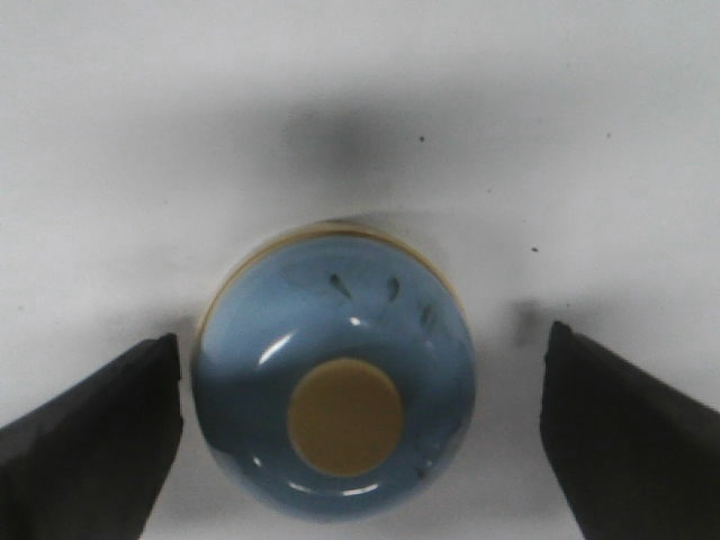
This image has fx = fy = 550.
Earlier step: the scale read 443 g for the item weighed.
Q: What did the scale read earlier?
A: The scale read 443 g.
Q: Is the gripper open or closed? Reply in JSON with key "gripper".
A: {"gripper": "open"}
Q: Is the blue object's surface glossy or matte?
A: The blue surface is glossy, with bright reflections on it.
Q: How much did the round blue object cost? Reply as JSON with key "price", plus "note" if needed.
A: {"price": null, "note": "can't tell from the photo"}
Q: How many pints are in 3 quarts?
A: 6 pints
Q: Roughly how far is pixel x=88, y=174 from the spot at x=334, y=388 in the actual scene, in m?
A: 0.08 meters
